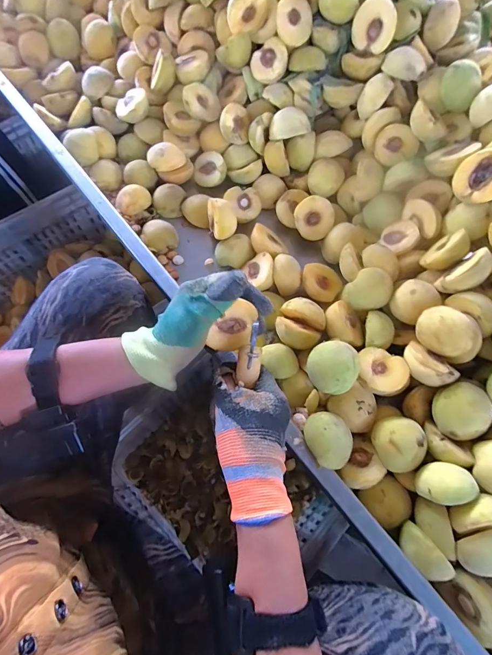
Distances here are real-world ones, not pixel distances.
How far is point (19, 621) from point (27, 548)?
52mm

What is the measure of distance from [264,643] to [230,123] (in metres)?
0.616

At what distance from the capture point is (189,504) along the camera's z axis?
2.180ft

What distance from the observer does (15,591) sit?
217 mm

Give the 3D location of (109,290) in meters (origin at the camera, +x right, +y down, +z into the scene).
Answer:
(-0.151, -0.041, 0.372)

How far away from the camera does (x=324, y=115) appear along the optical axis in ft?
1.976

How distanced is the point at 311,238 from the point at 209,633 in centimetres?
50.4

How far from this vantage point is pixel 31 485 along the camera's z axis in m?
0.354

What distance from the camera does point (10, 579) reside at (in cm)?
22.0

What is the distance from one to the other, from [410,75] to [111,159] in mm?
474

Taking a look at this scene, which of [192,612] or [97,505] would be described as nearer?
[192,612]

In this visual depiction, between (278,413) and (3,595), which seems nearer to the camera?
(3,595)

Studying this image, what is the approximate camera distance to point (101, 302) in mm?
366

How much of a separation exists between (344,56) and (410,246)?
31.2 centimetres

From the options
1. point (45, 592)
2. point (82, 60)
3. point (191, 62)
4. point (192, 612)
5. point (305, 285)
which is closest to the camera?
point (45, 592)

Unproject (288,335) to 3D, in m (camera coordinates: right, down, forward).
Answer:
(0.054, 0.010, 0.439)

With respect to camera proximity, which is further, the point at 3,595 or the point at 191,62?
the point at 191,62

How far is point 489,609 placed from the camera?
1.116ft

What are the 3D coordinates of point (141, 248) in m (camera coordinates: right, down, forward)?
(-0.143, -0.109, 0.463)

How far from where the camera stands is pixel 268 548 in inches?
10.04

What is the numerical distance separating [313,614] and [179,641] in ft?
0.519

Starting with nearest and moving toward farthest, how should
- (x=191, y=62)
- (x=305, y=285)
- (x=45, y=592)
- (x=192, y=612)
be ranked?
1. (x=45, y=592)
2. (x=192, y=612)
3. (x=305, y=285)
4. (x=191, y=62)

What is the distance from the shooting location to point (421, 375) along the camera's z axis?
0.409 meters
